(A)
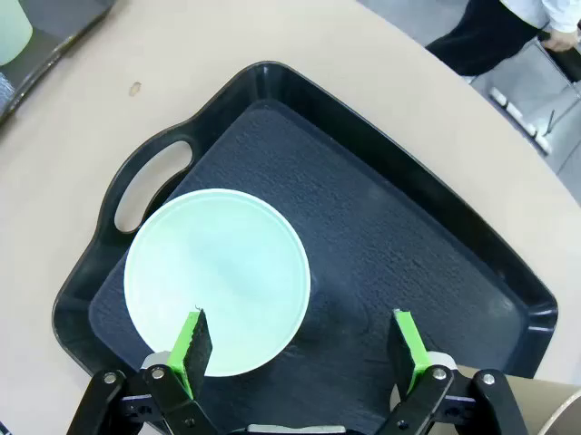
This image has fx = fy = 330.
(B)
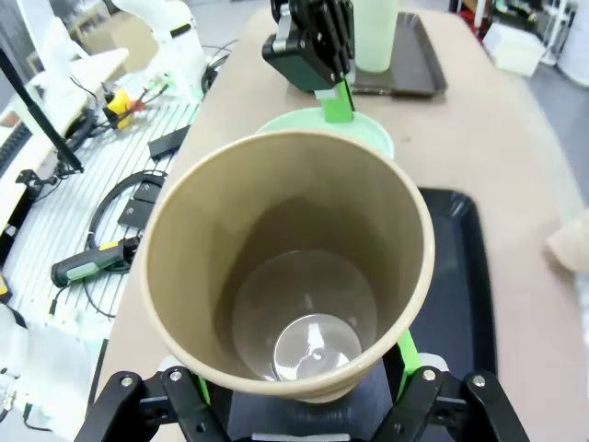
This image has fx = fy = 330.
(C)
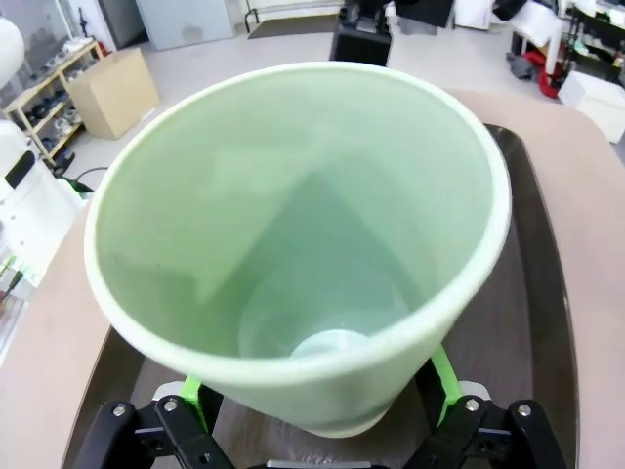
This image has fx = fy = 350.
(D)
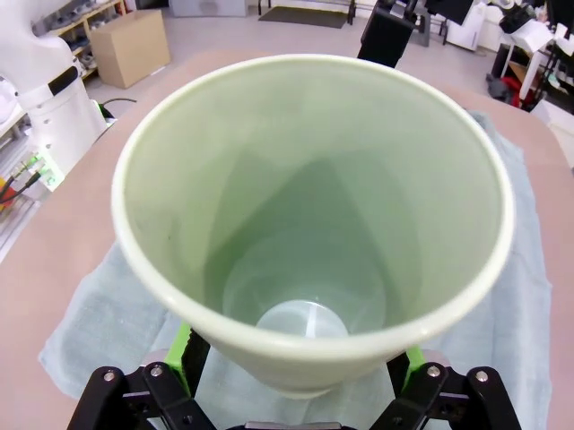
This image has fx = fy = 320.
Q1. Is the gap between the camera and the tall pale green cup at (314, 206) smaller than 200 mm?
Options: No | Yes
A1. Yes

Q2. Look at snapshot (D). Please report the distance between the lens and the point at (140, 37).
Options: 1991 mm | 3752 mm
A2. 1991 mm

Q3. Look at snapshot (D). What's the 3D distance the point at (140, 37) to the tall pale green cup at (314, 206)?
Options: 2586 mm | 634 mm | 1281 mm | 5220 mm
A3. 2586 mm

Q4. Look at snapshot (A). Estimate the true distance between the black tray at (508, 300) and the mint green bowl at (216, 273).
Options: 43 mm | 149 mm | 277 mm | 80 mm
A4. 277 mm

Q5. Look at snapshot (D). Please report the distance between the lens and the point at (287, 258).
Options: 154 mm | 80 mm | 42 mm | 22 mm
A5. 154 mm

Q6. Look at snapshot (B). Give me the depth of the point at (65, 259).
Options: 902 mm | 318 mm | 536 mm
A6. 536 mm

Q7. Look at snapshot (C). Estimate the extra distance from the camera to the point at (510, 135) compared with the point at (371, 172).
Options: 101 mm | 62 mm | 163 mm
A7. 163 mm

